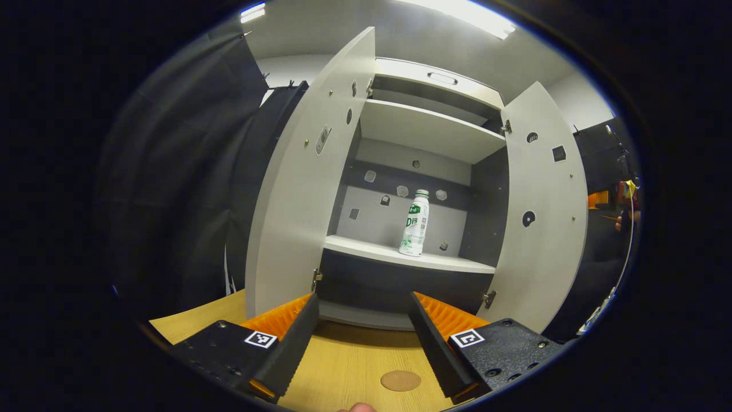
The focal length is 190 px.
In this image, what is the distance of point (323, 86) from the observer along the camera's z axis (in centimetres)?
17.6

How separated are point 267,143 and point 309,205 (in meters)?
0.83

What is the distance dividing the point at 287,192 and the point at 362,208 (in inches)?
19.70

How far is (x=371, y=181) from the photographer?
682 millimetres

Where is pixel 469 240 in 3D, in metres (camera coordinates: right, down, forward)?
(0.397, 0.135, 0.602)

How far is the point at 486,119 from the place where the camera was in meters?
0.53

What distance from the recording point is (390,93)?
0.56 meters

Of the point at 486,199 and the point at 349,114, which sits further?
the point at 486,199

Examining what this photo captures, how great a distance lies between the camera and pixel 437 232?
675 millimetres

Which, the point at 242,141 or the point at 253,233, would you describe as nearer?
the point at 253,233

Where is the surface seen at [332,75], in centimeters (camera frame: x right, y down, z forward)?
(-4.5, -21.0, 18.5)

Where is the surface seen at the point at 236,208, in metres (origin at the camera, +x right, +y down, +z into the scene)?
(-0.621, -0.006, 0.728)

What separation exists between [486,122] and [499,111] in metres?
0.10

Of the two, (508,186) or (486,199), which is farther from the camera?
(486,199)

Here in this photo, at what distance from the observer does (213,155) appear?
1.830 feet

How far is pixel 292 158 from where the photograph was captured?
6.84 inches

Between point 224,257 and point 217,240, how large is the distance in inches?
4.17

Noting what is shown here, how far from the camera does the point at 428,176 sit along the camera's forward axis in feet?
2.24

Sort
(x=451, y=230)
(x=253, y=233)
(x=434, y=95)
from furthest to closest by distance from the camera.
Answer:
(x=451, y=230) > (x=434, y=95) > (x=253, y=233)

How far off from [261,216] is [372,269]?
1.781 feet

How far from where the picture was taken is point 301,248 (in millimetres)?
255

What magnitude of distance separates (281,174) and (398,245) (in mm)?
587

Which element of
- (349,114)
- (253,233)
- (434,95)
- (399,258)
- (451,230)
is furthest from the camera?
(451,230)
